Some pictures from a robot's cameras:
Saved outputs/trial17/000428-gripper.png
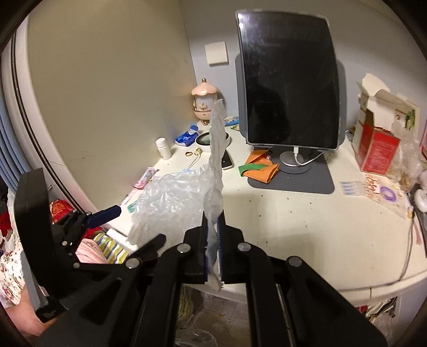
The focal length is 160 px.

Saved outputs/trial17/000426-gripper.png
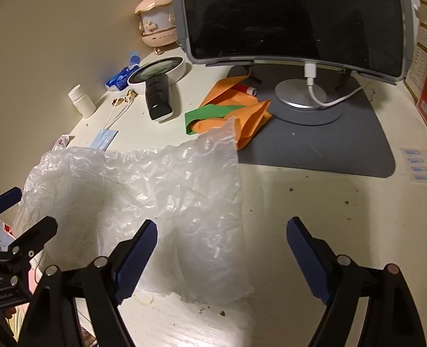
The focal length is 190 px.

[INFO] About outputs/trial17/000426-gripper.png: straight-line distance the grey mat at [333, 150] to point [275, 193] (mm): 74
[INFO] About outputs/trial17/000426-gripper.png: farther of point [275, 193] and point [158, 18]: point [158, 18]
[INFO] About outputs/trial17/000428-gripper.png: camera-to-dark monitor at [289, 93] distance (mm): 273
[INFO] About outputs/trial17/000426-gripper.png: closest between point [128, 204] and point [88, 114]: point [128, 204]
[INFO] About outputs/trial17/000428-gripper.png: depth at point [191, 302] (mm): 649
